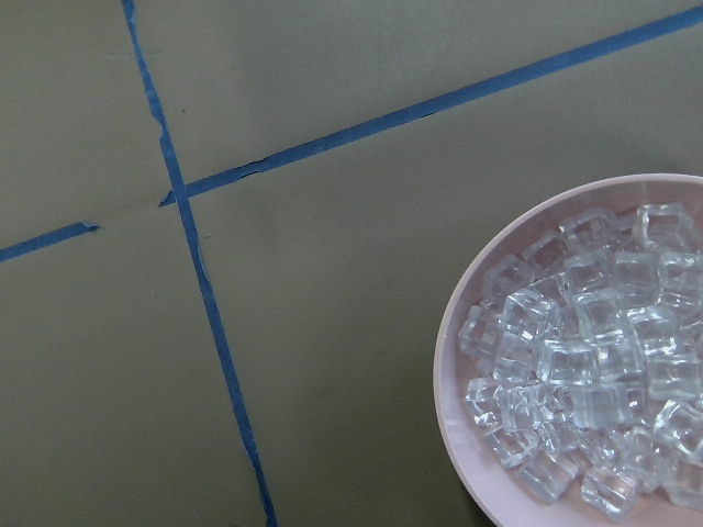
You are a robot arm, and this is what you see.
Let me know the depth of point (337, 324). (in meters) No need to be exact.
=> Close to 0.37 meters.
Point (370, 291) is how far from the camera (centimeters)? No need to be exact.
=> Close to 36 centimeters.
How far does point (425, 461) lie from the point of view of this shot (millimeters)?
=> About 358 millimeters.
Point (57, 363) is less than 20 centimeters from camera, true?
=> no
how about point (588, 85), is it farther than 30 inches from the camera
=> no
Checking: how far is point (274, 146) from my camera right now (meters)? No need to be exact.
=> I'd estimate 0.37 meters.
